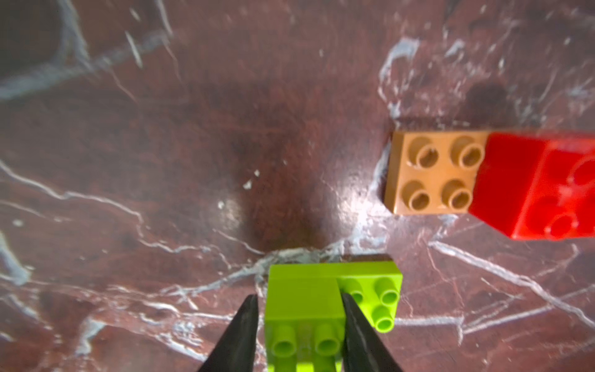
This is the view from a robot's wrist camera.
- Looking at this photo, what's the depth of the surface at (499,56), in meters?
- About 0.078 m
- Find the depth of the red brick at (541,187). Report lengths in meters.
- About 0.064 m
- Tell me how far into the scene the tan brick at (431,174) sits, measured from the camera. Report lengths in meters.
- About 0.081 m
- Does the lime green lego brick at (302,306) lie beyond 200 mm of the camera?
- No
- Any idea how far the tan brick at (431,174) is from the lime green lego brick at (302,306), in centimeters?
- About 7.1 cm
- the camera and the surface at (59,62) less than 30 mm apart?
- No
